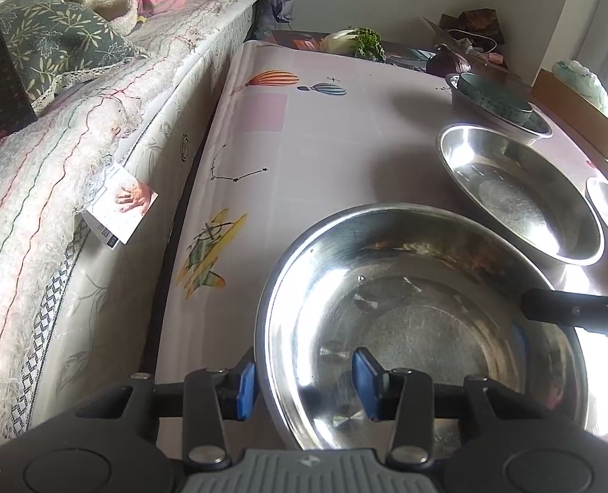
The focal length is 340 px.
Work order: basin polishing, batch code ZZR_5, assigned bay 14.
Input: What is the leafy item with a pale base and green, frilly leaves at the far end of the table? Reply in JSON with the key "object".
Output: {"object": "cabbage"}
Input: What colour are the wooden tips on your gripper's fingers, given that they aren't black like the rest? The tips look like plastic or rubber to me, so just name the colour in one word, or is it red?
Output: Blue
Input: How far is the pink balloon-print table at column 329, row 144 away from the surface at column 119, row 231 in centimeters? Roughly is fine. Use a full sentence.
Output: A string stretched from the pink balloon-print table at column 329, row 144 to the surface at column 119, row 231 would measure 20 centimeters.
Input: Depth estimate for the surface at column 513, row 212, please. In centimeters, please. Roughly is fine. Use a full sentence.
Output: The surface at column 513, row 212 lies at roughly 29 centimeters from the camera.
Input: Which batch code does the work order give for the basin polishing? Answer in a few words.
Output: Batch code ZZR_5.
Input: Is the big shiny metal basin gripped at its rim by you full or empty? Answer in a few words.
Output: It is empty.
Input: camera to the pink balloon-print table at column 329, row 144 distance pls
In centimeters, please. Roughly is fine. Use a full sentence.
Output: Measured from the camera, the pink balloon-print table at column 329, row 144 is 32 centimeters away.
